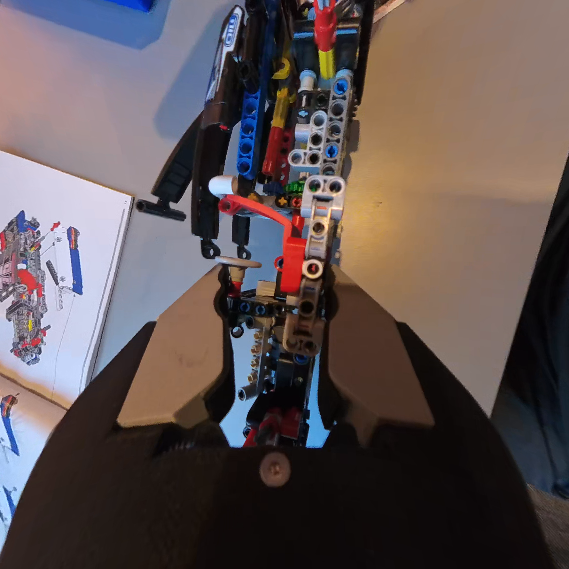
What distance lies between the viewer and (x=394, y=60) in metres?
0.192

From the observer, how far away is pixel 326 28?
0.329 feet

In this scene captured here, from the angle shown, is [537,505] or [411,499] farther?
[537,505]

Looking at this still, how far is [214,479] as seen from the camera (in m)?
0.047

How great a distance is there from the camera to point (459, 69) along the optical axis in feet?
0.603

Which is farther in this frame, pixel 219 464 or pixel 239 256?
pixel 239 256

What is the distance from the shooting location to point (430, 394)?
0.068 meters

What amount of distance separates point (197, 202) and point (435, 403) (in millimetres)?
111

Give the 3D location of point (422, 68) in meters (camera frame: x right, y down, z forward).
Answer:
(0.096, -0.152, 0.189)

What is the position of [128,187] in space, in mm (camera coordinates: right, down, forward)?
(-152, -93, 248)

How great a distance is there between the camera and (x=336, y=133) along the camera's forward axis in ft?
0.367

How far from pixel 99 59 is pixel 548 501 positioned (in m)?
1.426

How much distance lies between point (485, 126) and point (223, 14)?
22.4 centimetres

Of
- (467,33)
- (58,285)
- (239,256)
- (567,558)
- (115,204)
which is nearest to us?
(239,256)

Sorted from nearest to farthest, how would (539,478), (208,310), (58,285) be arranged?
1. (208,310)
2. (58,285)
3. (539,478)

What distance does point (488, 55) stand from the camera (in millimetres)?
180

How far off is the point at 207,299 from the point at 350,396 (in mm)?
64

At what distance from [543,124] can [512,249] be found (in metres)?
0.081

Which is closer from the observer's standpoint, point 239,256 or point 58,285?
point 239,256

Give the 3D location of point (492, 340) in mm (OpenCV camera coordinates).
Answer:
(149, 41, 189)

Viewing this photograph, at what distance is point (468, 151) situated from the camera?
0.186 meters

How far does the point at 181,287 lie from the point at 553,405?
0.393 meters

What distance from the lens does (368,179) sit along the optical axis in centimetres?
20.1
